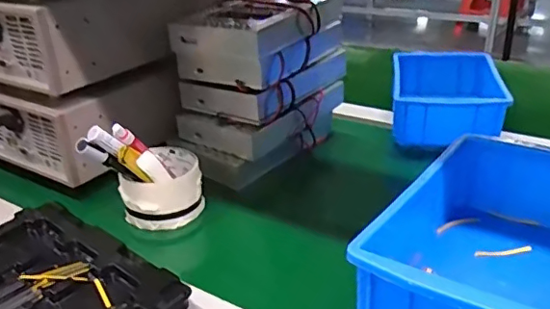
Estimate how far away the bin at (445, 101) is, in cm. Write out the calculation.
Edge pixels: (392, 100), (513, 100)
Real span ≈ 16.1 cm
Span in pixels = 513 − 392 = 121 px
Focal length ≈ 560 px
Distance = focal length × real span / span in pixels = 560 × 16.1 / 121 = 74.5 cm
